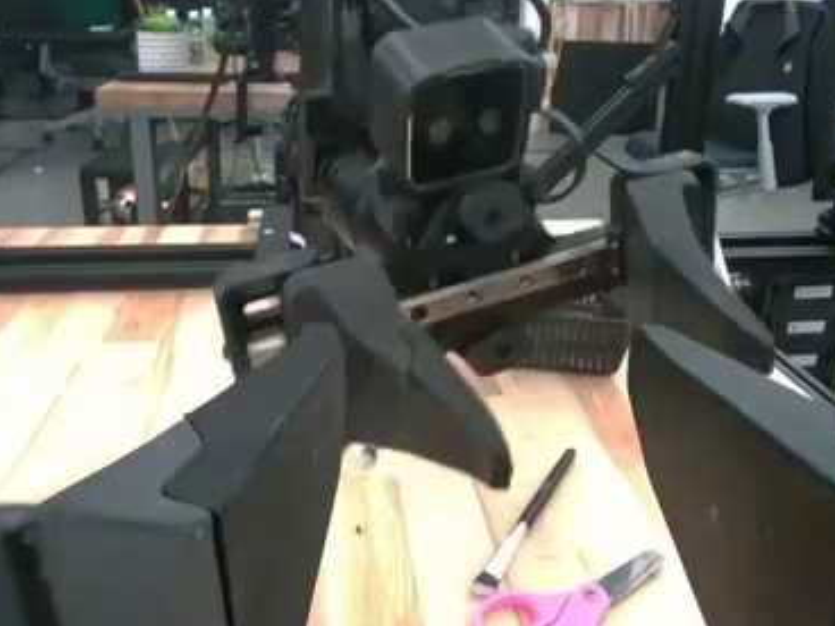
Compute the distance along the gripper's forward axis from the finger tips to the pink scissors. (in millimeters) 184
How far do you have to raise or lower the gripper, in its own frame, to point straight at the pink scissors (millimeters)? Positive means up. -241
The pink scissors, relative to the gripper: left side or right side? right
